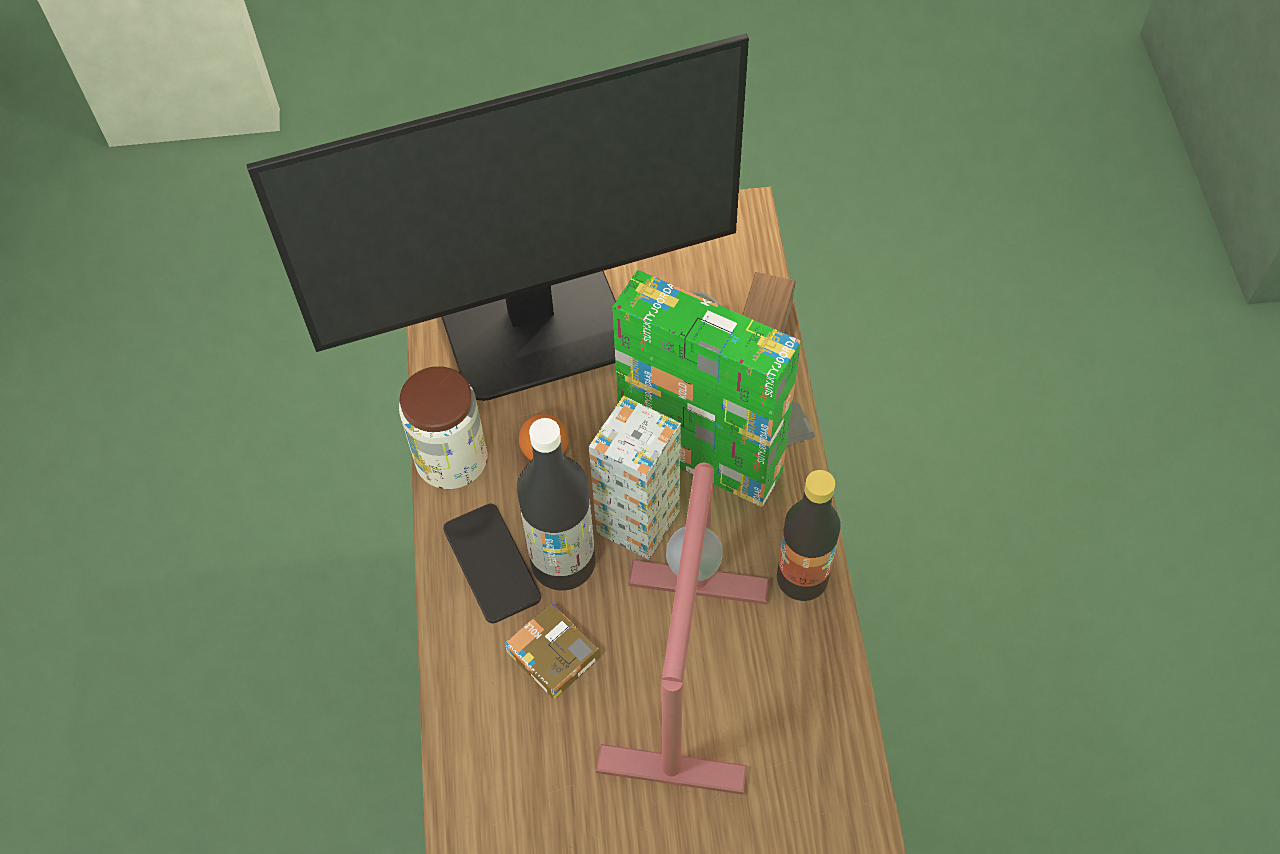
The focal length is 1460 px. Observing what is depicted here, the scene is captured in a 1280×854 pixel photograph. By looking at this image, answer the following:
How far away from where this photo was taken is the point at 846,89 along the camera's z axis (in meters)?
2.995

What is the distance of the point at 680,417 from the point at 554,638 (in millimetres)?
287

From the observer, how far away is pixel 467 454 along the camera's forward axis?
1.701 m

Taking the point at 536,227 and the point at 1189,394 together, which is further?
the point at 1189,394

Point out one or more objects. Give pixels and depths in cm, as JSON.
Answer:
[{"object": "box", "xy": [709, 381], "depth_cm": 156.5}, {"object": "bottle", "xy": [809, 540], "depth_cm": 155.0}]

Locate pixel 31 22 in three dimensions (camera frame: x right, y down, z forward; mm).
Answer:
(-1308, -870, 3130)

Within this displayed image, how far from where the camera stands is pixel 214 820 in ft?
7.374

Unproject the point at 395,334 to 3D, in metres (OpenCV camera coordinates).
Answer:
(-0.454, -0.172, 2.703)

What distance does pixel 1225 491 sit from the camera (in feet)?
8.233

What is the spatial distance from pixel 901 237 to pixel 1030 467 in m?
0.537

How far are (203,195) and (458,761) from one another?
5.481ft

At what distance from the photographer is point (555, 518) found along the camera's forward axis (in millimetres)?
1529

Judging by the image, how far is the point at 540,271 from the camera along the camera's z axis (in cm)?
176.9

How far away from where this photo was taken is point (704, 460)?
171.6cm

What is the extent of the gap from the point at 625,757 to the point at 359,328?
23.55 inches

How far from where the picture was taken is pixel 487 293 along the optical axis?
69.70 inches

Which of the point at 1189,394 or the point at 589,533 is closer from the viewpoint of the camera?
the point at 589,533

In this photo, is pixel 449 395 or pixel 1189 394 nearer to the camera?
pixel 449 395
